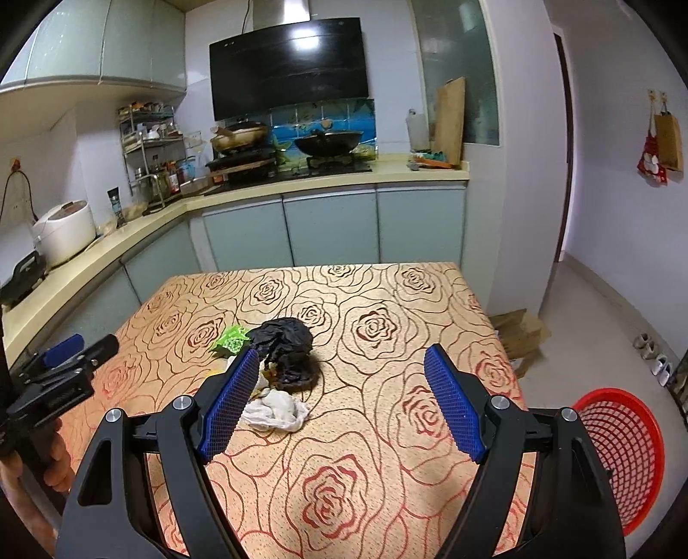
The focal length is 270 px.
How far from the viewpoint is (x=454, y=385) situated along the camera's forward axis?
83mm

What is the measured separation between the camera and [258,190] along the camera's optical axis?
951 mm

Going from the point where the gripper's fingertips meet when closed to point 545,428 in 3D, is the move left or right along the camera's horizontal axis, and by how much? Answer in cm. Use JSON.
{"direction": "right", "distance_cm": 6.7}

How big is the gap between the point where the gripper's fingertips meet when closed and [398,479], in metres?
0.144

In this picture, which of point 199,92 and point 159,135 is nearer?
point 159,135

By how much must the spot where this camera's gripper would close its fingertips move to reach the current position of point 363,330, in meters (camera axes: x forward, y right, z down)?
(0.221, 0.028, 0.027)

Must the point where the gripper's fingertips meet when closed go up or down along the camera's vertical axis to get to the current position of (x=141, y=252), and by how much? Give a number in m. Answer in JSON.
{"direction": "up", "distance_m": 0.134}

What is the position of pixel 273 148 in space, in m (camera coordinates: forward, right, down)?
(1.296, -0.377, -0.734)

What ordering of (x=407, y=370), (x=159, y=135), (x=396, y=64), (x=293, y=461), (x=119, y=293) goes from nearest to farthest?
(x=293, y=461) < (x=407, y=370) < (x=119, y=293) < (x=159, y=135) < (x=396, y=64)

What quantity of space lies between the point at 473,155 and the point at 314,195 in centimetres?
64.0

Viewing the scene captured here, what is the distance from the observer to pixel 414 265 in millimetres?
489

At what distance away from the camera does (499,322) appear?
3.077 ft

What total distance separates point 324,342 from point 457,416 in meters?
0.268

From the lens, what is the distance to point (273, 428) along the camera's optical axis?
0.749ft

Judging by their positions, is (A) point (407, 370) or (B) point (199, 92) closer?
(A) point (407, 370)

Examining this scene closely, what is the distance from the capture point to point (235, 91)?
1066 millimetres

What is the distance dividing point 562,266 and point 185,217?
8.632 ft

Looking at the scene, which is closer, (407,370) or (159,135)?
(407,370)

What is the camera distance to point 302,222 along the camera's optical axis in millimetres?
1021

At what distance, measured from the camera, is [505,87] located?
0.524 meters

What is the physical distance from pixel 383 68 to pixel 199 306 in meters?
1.503

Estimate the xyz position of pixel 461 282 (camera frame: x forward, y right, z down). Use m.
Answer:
(0.423, 0.205, 0.000)

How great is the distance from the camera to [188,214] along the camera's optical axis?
980 millimetres

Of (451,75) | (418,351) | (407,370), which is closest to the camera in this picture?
(407,370)

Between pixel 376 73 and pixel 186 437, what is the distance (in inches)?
64.50

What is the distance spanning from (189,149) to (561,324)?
2.459 metres

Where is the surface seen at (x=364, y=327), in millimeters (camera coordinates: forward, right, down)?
(354, 30, 61)
